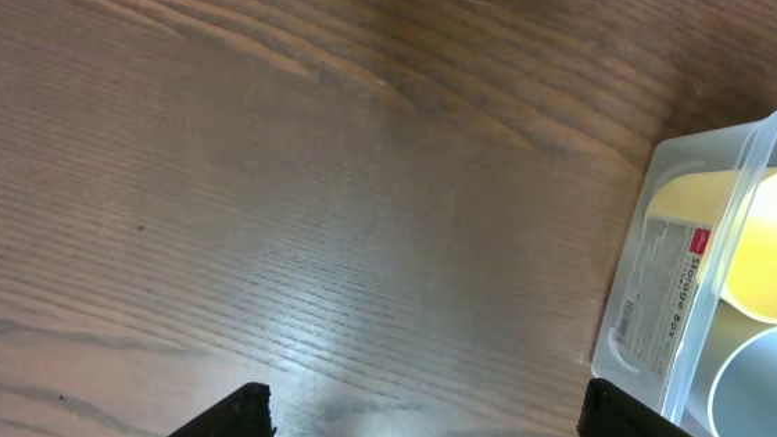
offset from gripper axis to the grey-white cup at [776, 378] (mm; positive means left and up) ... -205, -108
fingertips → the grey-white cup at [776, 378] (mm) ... 263
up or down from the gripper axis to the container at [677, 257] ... down
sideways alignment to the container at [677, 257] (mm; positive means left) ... -133
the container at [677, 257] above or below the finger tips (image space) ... above
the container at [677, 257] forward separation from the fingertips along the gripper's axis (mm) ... 132
